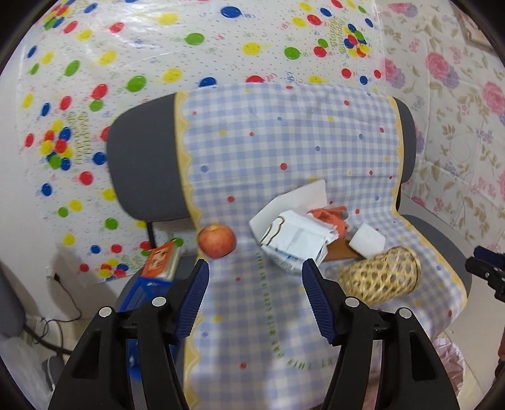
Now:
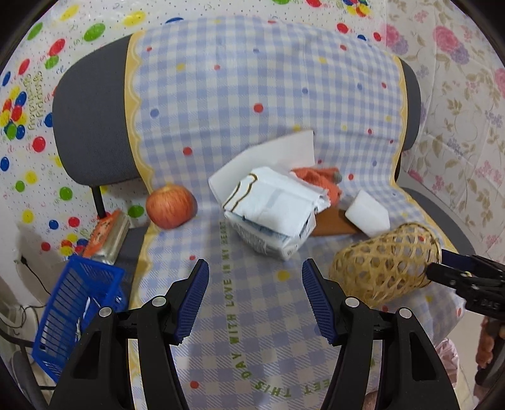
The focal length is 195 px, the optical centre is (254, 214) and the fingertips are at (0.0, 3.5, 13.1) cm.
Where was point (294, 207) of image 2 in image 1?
[311, 240]
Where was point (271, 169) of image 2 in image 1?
[294, 212]
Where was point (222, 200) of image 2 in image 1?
[259, 236]
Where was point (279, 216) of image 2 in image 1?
[301, 247]
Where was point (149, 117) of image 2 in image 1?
[200, 172]
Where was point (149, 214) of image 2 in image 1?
[200, 246]
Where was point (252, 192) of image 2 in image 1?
[282, 231]
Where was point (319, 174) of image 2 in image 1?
[330, 213]
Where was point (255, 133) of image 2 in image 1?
[281, 185]
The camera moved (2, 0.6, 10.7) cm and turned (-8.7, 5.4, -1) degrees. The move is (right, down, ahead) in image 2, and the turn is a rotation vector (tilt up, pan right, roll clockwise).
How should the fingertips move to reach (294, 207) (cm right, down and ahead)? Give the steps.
Same point in image 1: (311, 240)
Lens distortion: small
Without the rotation = (311, 240) rotated by (8.7, -5.4, 1) degrees = (291, 211)
Parallax in y = 211 - 207 = 4 px, too small to triangulate
Depth by eye ≈ 22.9 cm
Right of the camera = (x - centre x) · depth / focal length = (294 - 254) · 22.9 / 195 = 4.7 cm
Down from the camera = (y - centre y) · depth / focal length = (207 - 214) · 22.9 / 195 = -0.8 cm
Offset = (right, down, depth) - fingertips = (4.7, -0.8, 22.9) - (0.0, 3.5, 13.1) = (4.7, -4.3, 9.8) cm
If I closed now, would that point be between the fingertips? no
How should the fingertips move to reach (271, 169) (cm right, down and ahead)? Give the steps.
Same point in image 1: (294, 212)
Lens distortion: small
Without the rotation = (294, 212) rotated by (8.7, -5.4, 1) degrees = (276, 183)
Parallax in y = 183 - 169 = 14 px
Pixels from centre = 183 - 214 = -31 px
Depth = (focal length · move down - pixels from centre · move ahead) / parallax = (195 · 0.6 - (-31) · 10.7) / 14 = (117 - (-331.7)) / 14 = 448.7 / 14 = 32.0 cm
Right of the camera ≈ 2.9 cm
Down from the camera ≈ -7.6 cm
Offset = (right, down, depth) - fingertips = (2.9, -7.6, 32.0) - (0.0, 3.5, 13.1) = (2.9, -11.1, 18.9) cm
If I closed now, would that point be between the fingertips? no
